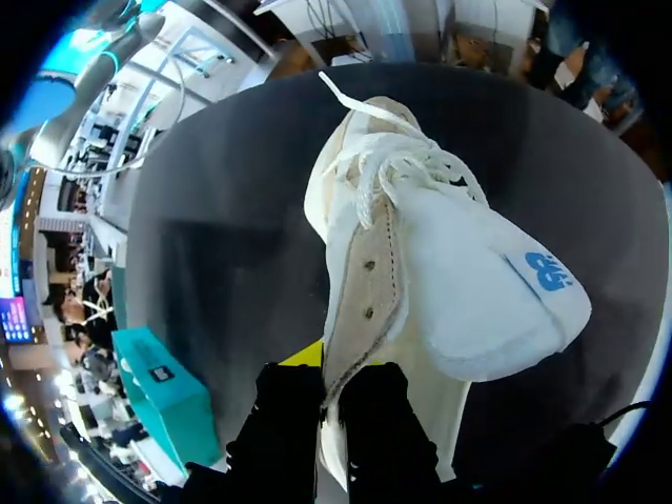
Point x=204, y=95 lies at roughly 167.7 cm from the camera.
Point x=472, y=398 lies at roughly 18.9 cm from the camera.
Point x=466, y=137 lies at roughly 20.8 cm from the camera.
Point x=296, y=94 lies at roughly 30.1 cm from the camera.
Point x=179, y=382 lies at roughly 33.3 cm from the camera.
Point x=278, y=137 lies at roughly 30.7 cm from the camera.
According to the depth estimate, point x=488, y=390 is 18.3 cm from the camera.
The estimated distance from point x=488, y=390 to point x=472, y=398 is 2.2 cm.
